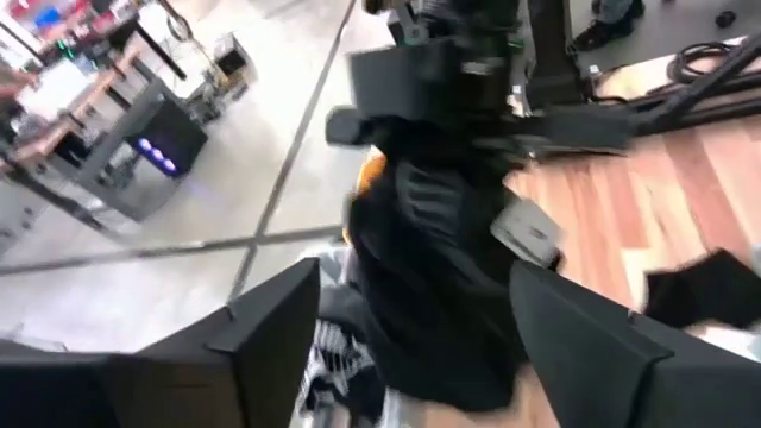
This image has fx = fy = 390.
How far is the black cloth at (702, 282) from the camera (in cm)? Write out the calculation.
Physical size ≈ 7.4 cm
Opposite edges: (702, 259), (702, 321)
Apparent size = 321 − 259 = 62 px
Distance from the camera = focal length × physical size ÷ apparent size = 390 × 7.4 ÷ 62 = 46.5 cm
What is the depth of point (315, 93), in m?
3.160
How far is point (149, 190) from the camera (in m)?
3.409
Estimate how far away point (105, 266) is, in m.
2.929
